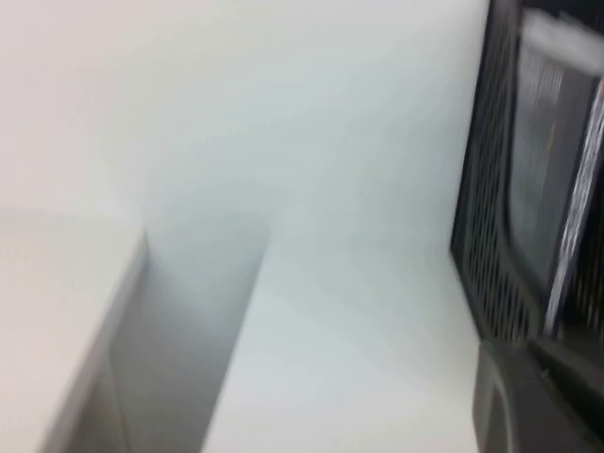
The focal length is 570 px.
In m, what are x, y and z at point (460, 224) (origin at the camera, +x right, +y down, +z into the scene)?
(0.161, -0.010, 0.569)

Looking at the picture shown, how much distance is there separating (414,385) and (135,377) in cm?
41.5

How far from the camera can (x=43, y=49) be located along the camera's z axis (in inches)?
20.44

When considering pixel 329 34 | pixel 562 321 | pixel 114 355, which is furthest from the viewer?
pixel 114 355

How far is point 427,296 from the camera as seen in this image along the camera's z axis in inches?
20.77

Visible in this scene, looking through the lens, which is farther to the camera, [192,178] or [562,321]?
[192,178]

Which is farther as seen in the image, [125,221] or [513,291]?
[125,221]

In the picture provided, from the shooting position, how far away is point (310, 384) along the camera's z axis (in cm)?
42.1

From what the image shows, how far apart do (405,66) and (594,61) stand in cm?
23.4

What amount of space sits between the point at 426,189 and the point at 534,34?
0.218 m

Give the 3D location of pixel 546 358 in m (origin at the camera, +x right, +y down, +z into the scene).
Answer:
(0.042, 0.021, 0.098)

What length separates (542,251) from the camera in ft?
1.180

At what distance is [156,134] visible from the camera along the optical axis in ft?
1.829

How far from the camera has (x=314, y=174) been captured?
580mm

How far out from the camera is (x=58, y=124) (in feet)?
1.821

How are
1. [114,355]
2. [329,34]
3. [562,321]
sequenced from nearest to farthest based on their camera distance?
[562,321] < [329,34] < [114,355]

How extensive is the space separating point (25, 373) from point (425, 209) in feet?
1.310

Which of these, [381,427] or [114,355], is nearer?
[381,427]

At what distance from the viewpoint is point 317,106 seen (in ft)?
1.785

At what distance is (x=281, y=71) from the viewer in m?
0.527

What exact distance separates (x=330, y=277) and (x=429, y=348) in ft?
0.415

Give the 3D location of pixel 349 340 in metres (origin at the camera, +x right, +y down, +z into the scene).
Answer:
(0.042, 0.087, 0.468)

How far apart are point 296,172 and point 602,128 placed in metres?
0.319
